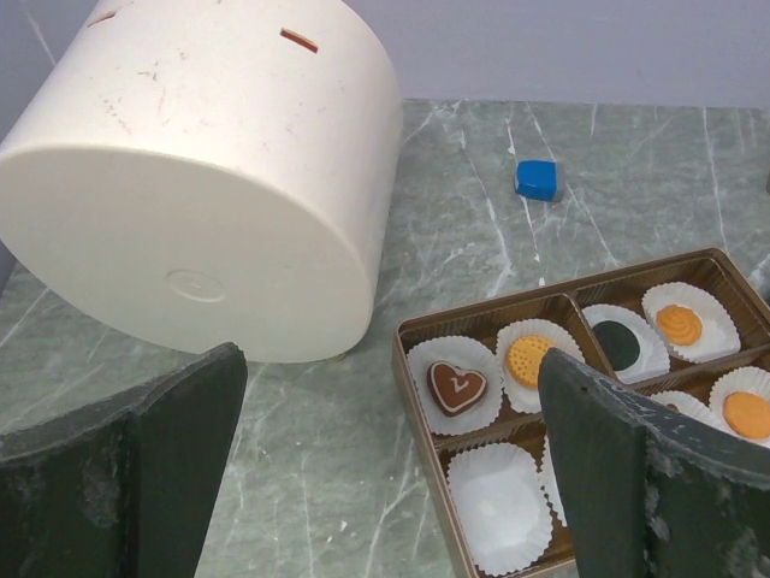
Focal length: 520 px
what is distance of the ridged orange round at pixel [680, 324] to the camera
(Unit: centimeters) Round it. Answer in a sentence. In this image, the depth of the ridged orange round at pixel [680, 324] is roughly 48 centimeters.
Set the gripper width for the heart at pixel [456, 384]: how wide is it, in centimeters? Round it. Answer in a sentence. Side to side, the width of the heart at pixel [456, 384] is about 4 centimeters.
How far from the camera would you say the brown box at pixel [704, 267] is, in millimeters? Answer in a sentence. In this image, the depth of the brown box at pixel [704, 267] is roughly 485 millimeters.
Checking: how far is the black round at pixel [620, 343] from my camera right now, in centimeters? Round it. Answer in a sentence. Looking through the camera, the black round at pixel [620, 343] is about 47 centimeters away.
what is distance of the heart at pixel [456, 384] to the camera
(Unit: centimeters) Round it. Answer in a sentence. The heart at pixel [456, 384] has a depth from the camera of 43 centimeters.
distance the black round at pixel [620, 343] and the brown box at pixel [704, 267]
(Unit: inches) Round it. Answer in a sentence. The actual distance between the black round at pixel [620, 343] and the brown box at pixel [704, 267] is close to 4 inches.
